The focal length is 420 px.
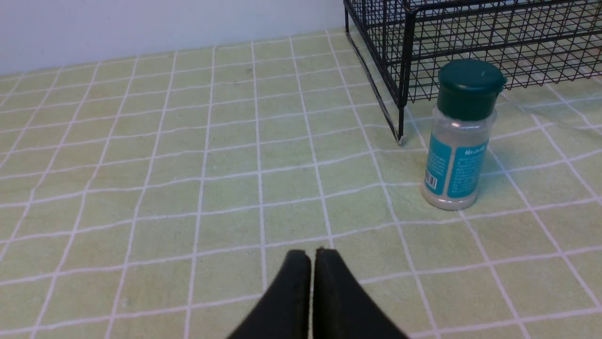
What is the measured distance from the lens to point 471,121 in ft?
0.845

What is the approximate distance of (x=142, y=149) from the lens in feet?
1.296

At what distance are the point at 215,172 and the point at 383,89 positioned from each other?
7.55 inches

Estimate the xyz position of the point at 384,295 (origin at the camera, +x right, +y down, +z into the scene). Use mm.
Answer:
(50, 74, 262)

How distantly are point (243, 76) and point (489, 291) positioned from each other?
0.340 m

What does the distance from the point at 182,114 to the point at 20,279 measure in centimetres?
20.7

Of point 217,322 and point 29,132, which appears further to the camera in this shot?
point 29,132

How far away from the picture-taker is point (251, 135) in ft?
1.300

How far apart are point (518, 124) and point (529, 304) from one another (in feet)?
0.592

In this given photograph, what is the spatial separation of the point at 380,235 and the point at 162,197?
176 mm

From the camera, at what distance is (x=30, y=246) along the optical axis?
31.7 centimetres

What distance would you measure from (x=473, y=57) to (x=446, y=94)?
0.248m

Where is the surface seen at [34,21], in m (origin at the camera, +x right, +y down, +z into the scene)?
(-0.319, -0.182, 0.505)

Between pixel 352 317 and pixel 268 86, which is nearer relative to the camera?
pixel 352 317

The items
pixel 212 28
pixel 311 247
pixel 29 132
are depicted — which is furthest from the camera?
pixel 212 28

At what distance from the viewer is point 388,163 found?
0.350 metres

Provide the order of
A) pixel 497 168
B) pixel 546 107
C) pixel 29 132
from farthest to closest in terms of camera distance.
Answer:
1. pixel 29 132
2. pixel 546 107
3. pixel 497 168

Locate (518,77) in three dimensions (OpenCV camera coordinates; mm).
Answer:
(217, -98, 431)

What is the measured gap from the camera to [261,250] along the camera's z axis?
295 millimetres

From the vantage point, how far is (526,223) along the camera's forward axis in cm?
29.2

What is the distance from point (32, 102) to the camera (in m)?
0.479

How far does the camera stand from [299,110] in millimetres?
420

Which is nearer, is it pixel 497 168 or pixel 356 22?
pixel 497 168
